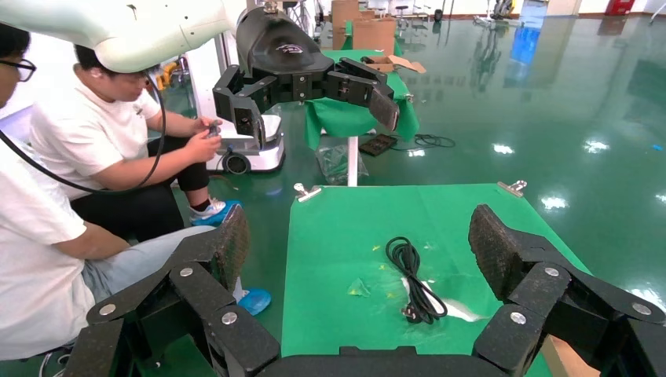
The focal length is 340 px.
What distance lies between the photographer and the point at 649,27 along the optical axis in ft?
19.74

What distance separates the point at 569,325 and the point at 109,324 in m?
0.12

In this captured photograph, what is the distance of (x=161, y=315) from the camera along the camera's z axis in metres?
0.09

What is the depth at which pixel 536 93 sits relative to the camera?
12.333ft

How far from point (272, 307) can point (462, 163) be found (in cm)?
177.8

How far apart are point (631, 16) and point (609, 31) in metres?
0.38

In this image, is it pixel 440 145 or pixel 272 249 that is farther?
pixel 440 145

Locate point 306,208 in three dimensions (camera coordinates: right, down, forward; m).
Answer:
(-0.072, 0.041, 0.870)

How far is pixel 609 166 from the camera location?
2.49 m

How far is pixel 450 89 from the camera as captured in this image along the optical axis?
391.6cm

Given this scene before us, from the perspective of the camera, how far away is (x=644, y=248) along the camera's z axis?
1798mm

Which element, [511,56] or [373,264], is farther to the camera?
[511,56]

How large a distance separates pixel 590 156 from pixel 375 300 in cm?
277.0

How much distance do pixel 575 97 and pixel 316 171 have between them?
9.961 ft

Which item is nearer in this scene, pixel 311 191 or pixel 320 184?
pixel 311 191

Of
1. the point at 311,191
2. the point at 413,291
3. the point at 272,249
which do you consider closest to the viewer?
the point at 413,291

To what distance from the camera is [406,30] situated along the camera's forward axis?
562.0cm

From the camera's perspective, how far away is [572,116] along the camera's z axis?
323.4 centimetres

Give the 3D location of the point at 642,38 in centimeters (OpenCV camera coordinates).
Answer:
(501.0, -250.2, 553.9)

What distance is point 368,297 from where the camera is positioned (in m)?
0.63

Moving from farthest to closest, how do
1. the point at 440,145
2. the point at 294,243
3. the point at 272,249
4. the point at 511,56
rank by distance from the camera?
the point at 511,56 > the point at 440,145 > the point at 272,249 > the point at 294,243

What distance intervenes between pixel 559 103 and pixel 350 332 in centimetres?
390.3

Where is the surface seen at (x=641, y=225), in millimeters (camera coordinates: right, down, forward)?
(1763, 188, 1954)
